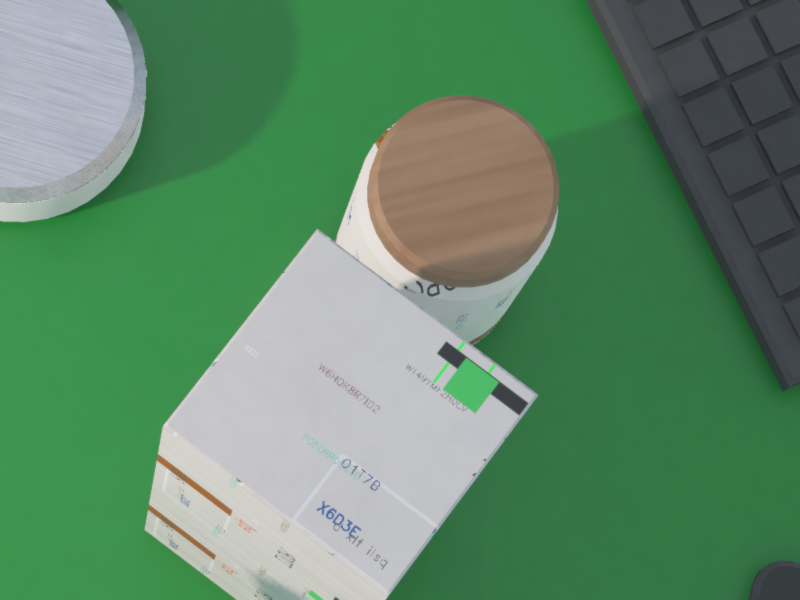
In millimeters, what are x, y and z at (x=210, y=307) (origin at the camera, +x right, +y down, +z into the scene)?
(-63, 3, 1000)

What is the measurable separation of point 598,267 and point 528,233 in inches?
4.91

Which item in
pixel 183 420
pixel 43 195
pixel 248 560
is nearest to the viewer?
pixel 183 420

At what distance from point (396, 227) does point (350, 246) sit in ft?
0.170

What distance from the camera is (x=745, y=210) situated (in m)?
1.009

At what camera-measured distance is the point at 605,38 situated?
3.387ft

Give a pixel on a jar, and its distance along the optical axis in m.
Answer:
(455, 209), 0.896 m

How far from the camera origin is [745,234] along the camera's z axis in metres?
1.010

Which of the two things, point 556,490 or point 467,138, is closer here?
point 467,138

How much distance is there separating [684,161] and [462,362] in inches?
9.34

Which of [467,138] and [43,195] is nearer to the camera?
[467,138]

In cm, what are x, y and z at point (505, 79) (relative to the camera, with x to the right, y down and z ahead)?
(3.6, -7.6, 102.8)

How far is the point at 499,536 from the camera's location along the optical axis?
0.994 m

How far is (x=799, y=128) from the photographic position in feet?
3.339

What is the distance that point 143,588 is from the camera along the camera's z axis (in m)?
0.978

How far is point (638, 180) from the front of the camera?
3.364 ft

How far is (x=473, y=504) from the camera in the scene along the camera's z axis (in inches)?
39.18

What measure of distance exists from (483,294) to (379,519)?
0.457 ft
